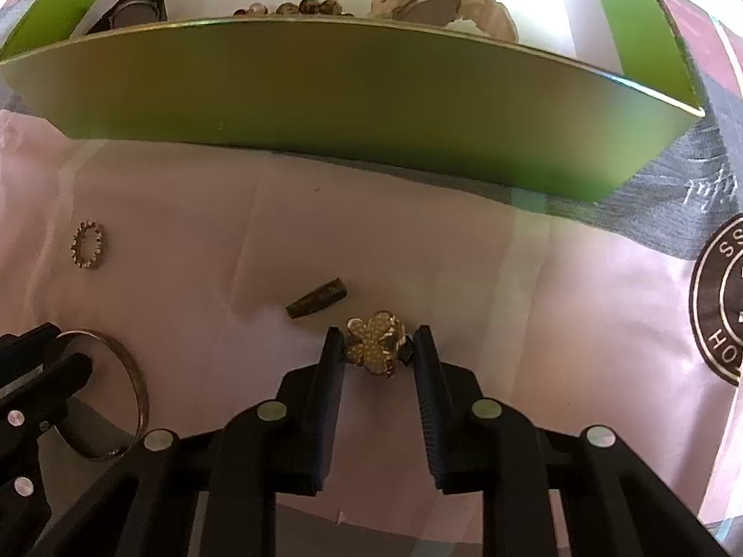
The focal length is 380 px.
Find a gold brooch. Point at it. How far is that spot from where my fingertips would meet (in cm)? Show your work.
Where the fingertips would meet: at (382, 347), depth ~ 12.9 cm
Gold brooch: at (373, 342), depth ~ 11.8 cm
Forward = object depth - fingertip depth = 11.8 - 12.9 = -1.1 cm
Right of the fingertips ~ -0.3 cm
Down from the fingertips ~ -0.5 cm
Distance = sqrt(forward**2 + right**2 + down**2) = sqrt((-1.1)**2 + (-0.3)**2 + (-0.5)**2) = 1.2 cm
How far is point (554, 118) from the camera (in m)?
0.099
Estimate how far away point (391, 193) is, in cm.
14.2
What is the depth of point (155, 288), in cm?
13.1
